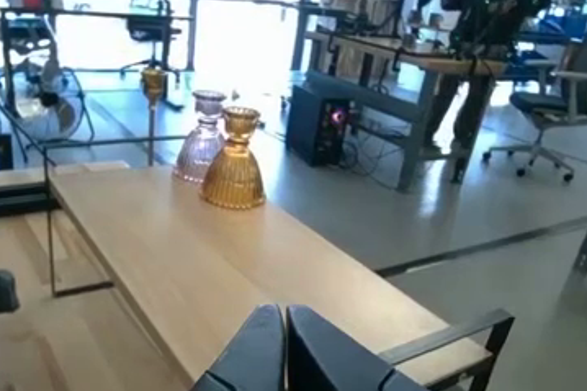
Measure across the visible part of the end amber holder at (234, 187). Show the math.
Actual size ~ 9.9 cm
Edges: (233, 107), (233, 208)
Apparent size = 208 - 107 = 101 px
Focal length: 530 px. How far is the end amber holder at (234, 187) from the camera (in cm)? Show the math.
Distance = focal length * actual size / apparent size = 530 * 9.9 / 101 = 52.0 cm
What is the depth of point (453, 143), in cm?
362.5
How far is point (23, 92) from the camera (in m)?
3.548
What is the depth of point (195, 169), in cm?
58.2
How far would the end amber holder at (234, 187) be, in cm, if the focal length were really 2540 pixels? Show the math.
Distance = focal length * actual size / apparent size = 2540 * 9.9 / 101 = 249.0 cm
